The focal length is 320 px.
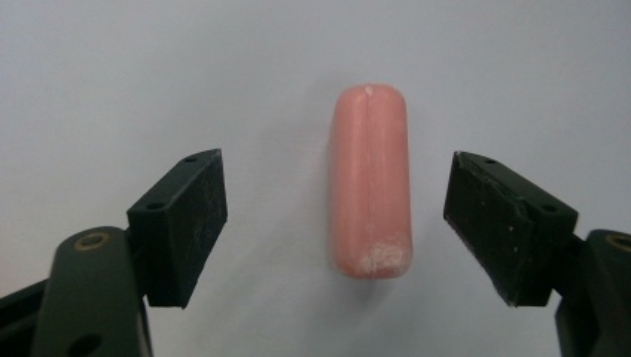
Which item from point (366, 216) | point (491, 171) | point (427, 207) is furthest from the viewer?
point (427, 207)

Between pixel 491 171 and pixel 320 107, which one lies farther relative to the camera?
pixel 320 107

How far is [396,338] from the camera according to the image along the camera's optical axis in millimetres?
157

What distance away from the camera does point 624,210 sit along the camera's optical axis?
0.175m

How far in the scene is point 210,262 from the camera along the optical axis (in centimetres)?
16.3

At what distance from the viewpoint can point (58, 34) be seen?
0.614 feet

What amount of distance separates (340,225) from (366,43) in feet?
0.398

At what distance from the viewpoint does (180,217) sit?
0.077m

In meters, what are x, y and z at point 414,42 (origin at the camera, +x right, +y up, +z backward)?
(0.060, 0.081, -0.191)

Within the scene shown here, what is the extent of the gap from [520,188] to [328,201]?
0.335 ft

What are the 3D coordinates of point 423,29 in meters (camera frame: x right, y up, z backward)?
(0.066, 0.089, -0.192)

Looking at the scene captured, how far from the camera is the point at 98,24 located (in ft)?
0.622

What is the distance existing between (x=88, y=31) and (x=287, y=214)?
6.31 inches

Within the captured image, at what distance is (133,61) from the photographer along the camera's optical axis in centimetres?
18.5

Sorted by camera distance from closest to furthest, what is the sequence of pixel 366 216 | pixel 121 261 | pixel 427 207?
pixel 121 261 → pixel 366 216 → pixel 427 207

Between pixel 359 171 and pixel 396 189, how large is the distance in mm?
15

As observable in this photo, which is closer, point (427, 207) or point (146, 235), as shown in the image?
point (146, 235)

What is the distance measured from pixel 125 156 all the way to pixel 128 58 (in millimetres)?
59

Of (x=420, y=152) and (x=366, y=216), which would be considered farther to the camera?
(x=420, y=152)

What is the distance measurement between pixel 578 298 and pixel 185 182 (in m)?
0.092

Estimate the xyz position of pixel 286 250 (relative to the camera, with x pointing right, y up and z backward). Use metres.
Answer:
(-0.014, -0.037, -0.165)

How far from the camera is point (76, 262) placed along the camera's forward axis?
0.207ft

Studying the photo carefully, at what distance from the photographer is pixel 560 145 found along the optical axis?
181mm
